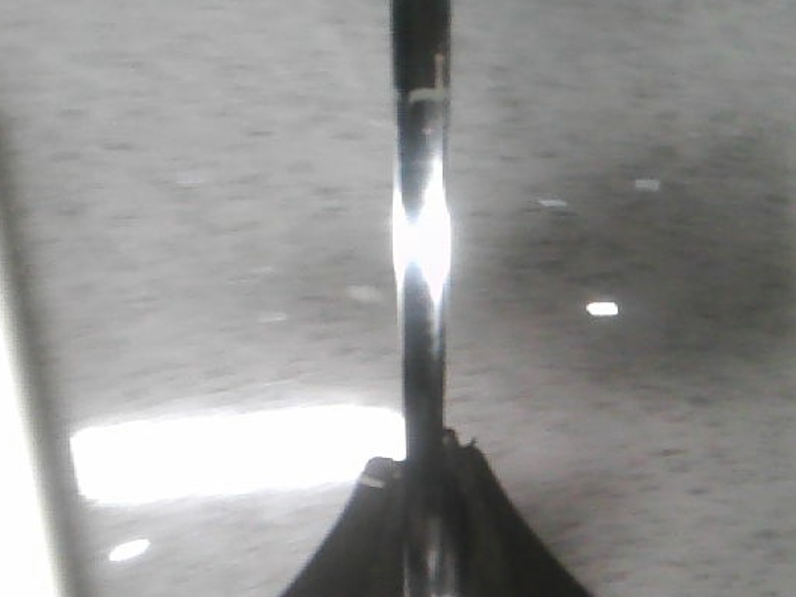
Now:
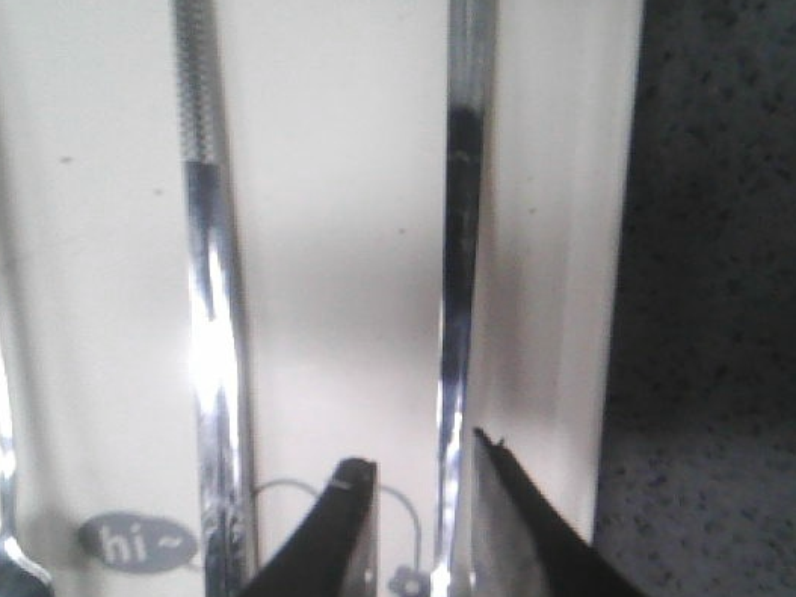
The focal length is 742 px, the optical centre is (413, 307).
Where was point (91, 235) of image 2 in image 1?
out of view
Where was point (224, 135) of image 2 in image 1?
out of view
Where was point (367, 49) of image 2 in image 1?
out of view
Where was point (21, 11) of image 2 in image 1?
out of view
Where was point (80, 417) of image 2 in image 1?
out of view
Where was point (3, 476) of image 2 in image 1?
out of view
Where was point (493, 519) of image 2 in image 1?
on the gripper
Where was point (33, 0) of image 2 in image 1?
out of view
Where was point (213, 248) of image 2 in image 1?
out of view
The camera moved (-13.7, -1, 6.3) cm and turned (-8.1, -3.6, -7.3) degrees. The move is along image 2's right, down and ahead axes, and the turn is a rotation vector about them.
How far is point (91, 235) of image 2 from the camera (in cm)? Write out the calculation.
In image 1: out of view, so can't triangulate
Estimated depth ≈ 17.5 cm
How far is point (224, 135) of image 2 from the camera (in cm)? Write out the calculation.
In image 1: out of view, so can't triangulate
Estimated depth ≈ 16.6 cm
